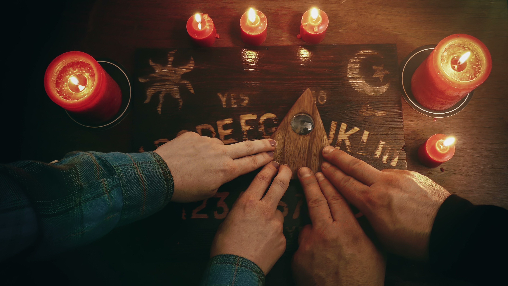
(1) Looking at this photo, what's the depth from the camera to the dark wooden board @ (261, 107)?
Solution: 40.3 centimetres
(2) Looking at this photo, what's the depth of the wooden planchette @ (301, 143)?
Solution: 38.8 centimetres
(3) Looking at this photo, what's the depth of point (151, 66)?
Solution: 41.4 centimetres
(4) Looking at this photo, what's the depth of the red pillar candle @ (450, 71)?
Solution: 36.7 centimetres
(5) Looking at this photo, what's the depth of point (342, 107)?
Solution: 40.2 centimetres
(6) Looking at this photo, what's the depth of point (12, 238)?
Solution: 23.8 centimetres
